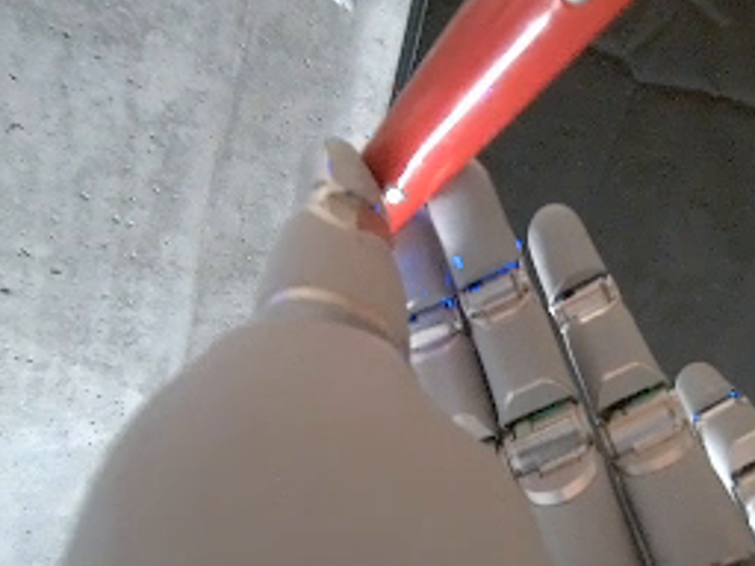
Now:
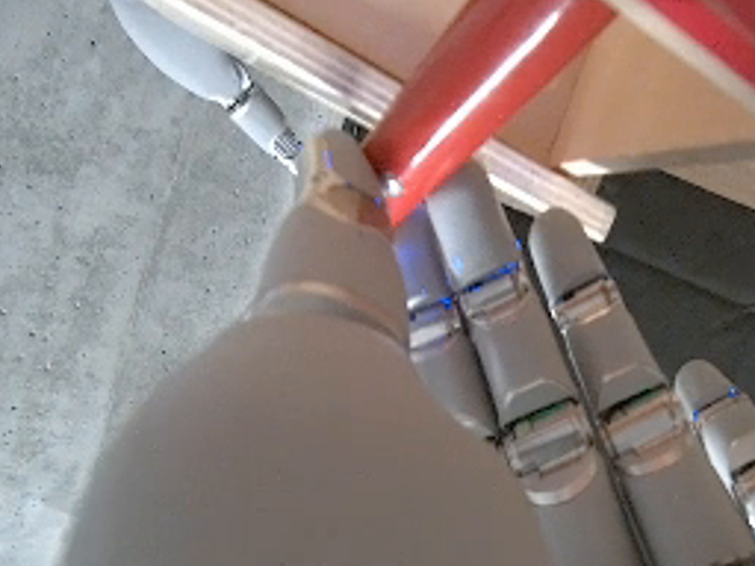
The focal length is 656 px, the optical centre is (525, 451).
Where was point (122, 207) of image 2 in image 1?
[192, 81]
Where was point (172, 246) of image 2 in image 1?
[244, 123]
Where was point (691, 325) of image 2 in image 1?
out of view
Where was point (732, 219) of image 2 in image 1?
out of view
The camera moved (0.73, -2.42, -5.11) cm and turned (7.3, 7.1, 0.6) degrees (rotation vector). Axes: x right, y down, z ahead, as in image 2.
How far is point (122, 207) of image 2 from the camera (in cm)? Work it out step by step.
Same point in image 1: (192, 81)
Lens distortion: small, but non-square pixels can throw off triangulation
Depth by eye ≈ 87.0 cm
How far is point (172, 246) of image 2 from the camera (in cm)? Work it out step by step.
Same point in image 1: (244, 123)
Lens distortion: small, but non-square pixels can throw off triangulation
Depth by eye ≈ 94.3 cm
